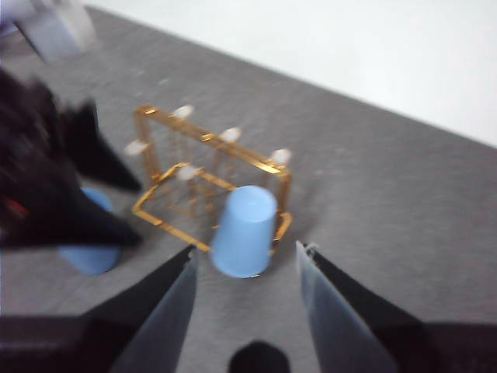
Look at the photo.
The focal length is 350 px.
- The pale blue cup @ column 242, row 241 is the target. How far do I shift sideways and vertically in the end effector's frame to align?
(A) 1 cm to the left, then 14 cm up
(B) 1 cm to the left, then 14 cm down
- B
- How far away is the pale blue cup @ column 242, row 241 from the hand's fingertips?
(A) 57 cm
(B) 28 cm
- B
